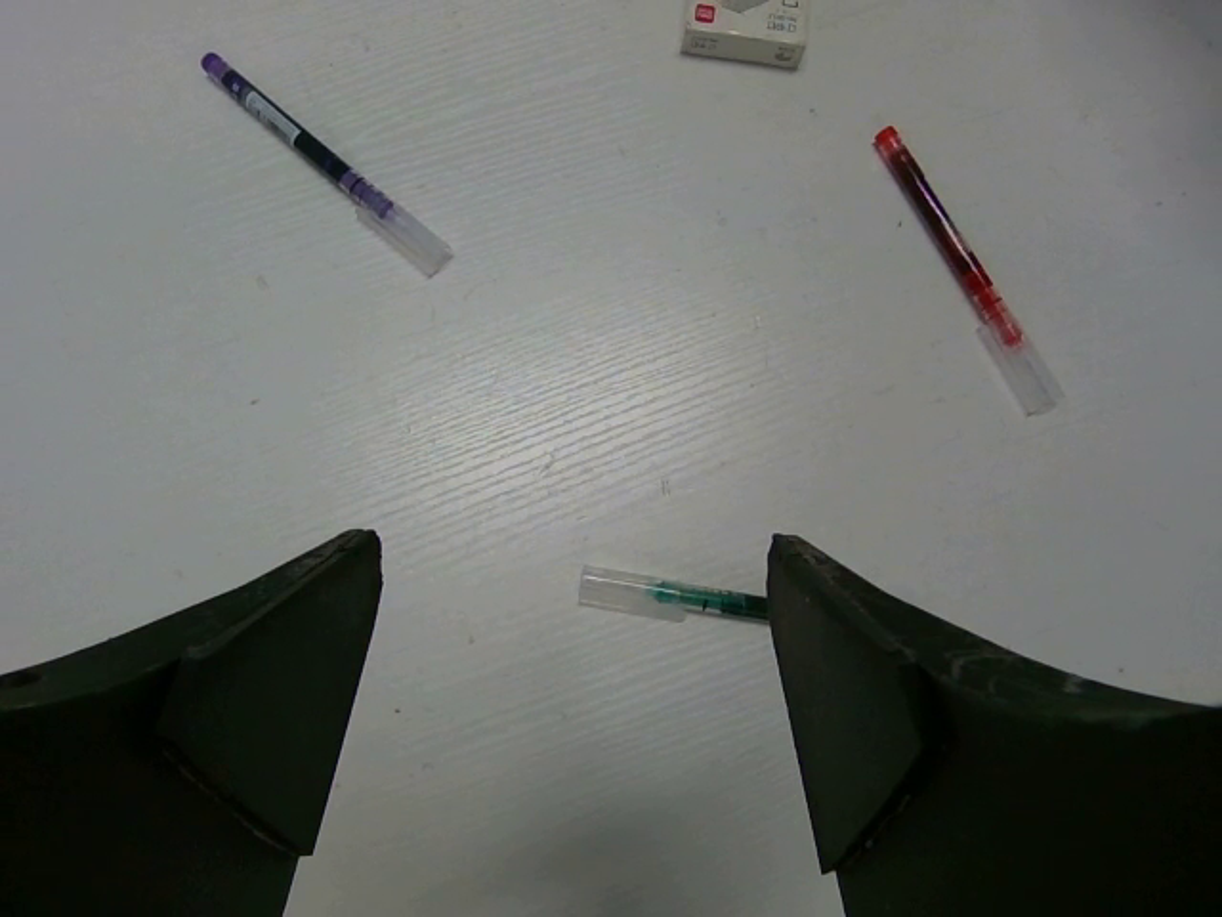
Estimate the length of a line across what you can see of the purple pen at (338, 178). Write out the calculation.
Physical size ~ 14.2 cm
Endpoints: (200, 64), (443, 265)
Size in the image = sqrt((443 - 200)**2 + (265 - 64)**2) = 315 px
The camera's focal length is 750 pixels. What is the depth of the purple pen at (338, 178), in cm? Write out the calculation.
Depth = focal length * physical size / size in the image = 750 * 14.2 / 315 = 33.8 cm
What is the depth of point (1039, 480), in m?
0.316
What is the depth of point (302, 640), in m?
0.112
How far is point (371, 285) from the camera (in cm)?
31.8
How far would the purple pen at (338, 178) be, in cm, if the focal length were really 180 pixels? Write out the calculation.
Depth = focal length * physical size / size in the image = 180 * 14.2 / 315 = 8.1 cm
